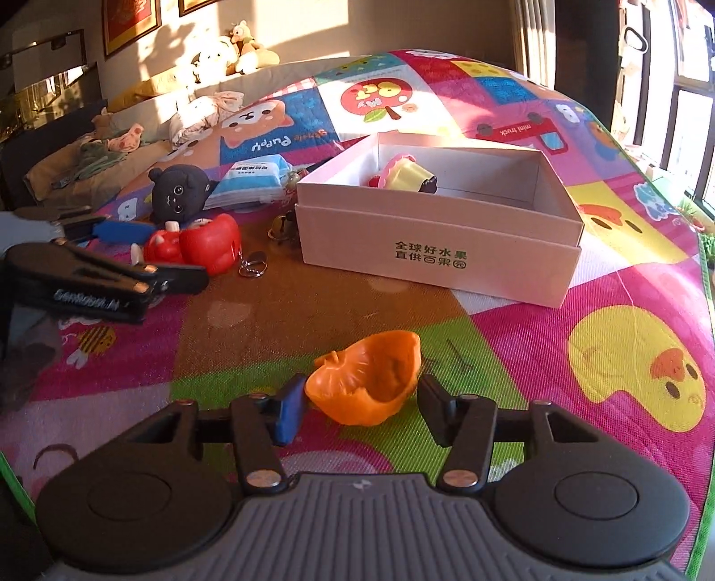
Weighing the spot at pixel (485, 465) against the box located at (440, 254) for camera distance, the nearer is the spot at pixel (485, 465).
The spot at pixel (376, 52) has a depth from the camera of one hundred seventeen centimetres.
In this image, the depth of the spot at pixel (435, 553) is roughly four centimetres.
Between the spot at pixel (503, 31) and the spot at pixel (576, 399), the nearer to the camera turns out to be the spot at pixel (576, 399).
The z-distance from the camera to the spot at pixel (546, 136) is forty-five centimetres.
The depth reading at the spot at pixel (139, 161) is one hundred ten centimetres.
